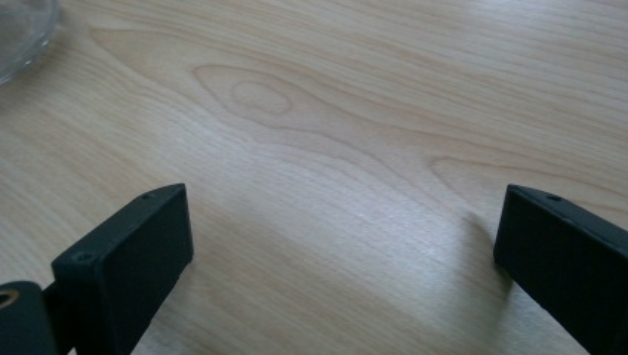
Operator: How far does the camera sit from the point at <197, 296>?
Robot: Approx. 9.4cm.
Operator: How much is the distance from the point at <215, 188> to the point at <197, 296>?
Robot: Approx. 3.4cm.
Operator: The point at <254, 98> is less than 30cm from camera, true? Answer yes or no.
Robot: Yes.
